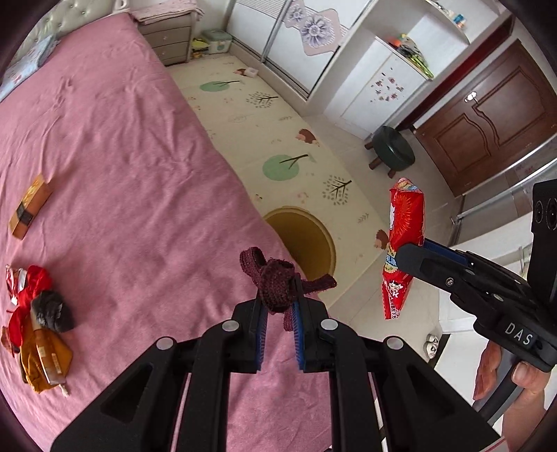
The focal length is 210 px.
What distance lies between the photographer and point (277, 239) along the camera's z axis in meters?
0.368

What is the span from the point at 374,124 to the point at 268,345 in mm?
1525

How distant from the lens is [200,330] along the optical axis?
0.257 meters

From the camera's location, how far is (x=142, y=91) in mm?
346

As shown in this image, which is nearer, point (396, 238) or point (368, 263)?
point (396, 238)

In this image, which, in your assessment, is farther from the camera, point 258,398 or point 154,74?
point 154,74

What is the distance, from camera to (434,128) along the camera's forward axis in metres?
1.697

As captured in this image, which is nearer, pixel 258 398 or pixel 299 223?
pixel 258 398

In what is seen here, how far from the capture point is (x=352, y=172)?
1.267 meters

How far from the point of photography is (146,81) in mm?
360

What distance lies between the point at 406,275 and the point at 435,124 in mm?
2556

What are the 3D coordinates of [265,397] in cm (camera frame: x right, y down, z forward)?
(-2.1, 23.7, 24.0)

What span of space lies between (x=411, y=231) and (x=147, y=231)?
321mm

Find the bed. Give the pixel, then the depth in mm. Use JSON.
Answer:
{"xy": [122, 167], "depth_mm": 287}

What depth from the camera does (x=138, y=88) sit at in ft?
1.132

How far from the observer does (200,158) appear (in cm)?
35.1

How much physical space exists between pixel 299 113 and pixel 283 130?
24.6 cm

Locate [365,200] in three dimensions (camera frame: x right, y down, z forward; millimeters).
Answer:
(511, -190, 1199)
